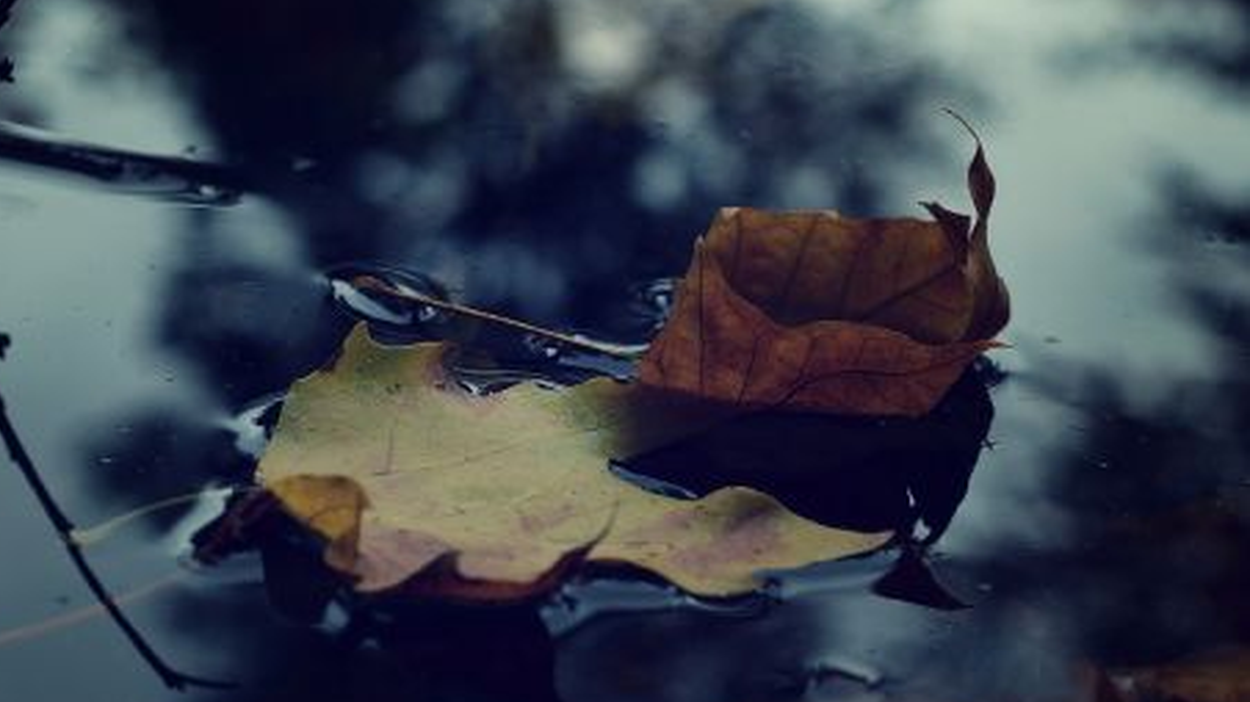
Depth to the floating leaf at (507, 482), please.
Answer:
The distance from the camera to the floating leaf at (507, 482) comes out to 506mm.
